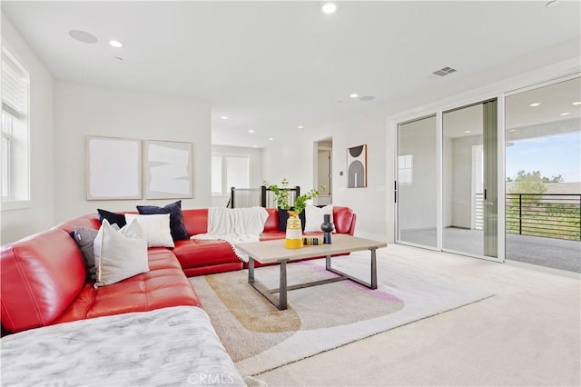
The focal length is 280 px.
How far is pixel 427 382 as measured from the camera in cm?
145

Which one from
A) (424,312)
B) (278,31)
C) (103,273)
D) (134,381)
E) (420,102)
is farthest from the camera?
(420,102)

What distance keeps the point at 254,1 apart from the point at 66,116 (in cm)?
365

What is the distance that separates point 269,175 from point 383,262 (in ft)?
22.3

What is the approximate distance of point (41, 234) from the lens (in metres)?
1.54

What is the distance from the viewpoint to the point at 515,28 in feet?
9.66

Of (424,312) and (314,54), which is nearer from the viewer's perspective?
(424,312)

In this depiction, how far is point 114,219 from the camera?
3.11 meters

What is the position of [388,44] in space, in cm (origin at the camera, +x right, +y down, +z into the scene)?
(111, -170, 324)

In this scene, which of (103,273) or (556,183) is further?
(556,183)

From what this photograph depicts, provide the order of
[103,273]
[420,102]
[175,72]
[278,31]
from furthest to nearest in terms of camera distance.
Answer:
[420,102] > [175,72] > [278,31] > [103,273]

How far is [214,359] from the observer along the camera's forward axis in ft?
3.13

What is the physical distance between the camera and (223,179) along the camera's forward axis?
10.1m

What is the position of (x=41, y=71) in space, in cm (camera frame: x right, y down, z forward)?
(-323, -158, 368)

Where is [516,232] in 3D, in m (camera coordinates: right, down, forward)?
(2.94, 0.50, 3.71)

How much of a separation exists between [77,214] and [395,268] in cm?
472

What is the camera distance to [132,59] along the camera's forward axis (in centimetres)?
360

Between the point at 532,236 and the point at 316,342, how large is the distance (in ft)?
11.4

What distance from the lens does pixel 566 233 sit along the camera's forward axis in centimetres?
340

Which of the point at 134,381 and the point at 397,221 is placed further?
the point at 397,221

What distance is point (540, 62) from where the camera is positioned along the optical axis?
3385 millimetres

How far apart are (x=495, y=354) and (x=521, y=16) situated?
9.98 feet

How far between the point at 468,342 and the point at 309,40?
10.2 ft
